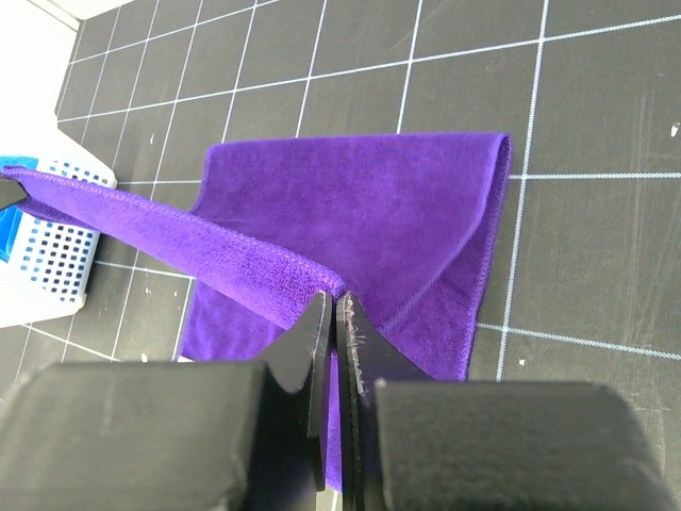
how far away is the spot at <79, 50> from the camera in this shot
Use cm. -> 70.1 cm.
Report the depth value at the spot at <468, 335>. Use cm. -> 28.8 cm.
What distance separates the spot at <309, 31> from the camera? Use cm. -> 43.3 cm.
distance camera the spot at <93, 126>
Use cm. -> 62.1 cm.
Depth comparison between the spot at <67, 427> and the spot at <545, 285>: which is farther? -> The spot at <545, 285>.
